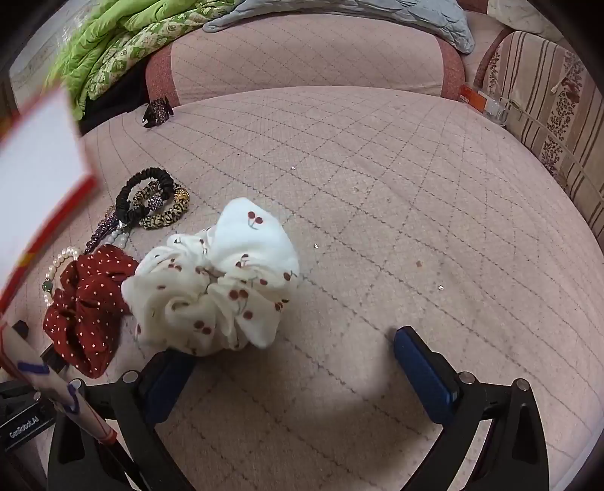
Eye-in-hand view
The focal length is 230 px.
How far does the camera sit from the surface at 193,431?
It's roughly 83 millimeters from the lens.
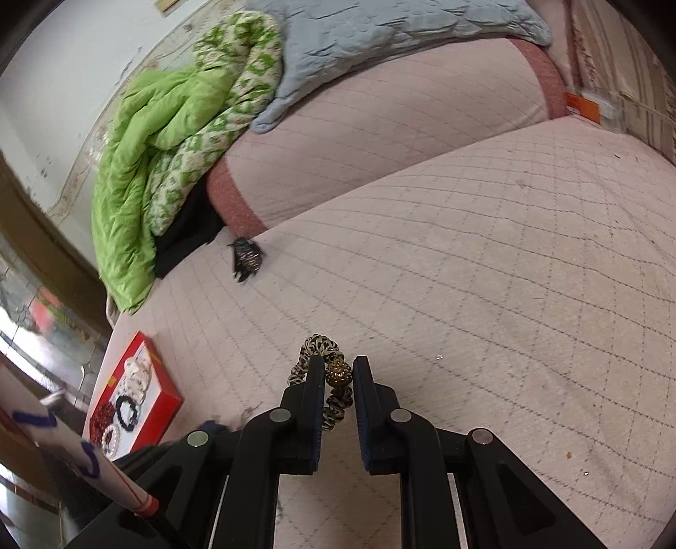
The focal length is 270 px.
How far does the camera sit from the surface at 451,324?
It's roughly 200 millimeters from the lens.
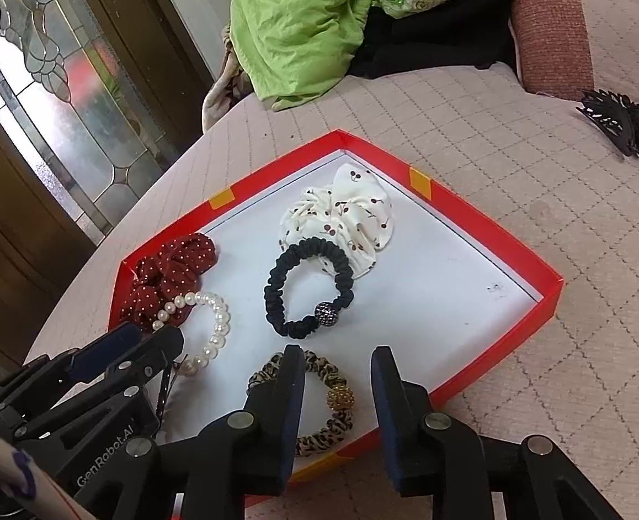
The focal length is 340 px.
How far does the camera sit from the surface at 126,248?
It's roughly 397 millimeters from the lens.
